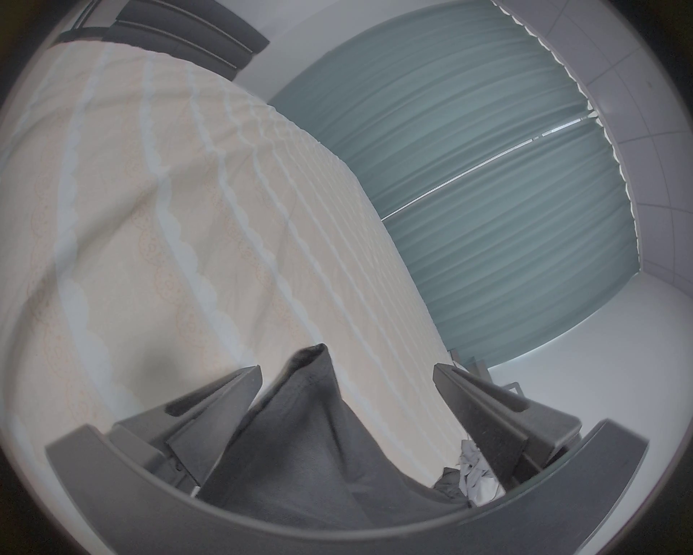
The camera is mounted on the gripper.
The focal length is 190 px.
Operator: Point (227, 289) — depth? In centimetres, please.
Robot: 12.2
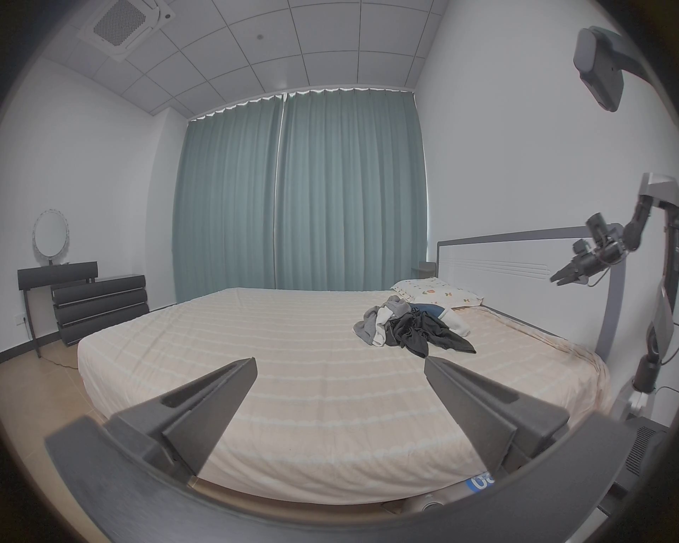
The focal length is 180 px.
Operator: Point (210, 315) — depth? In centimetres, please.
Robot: 87.4
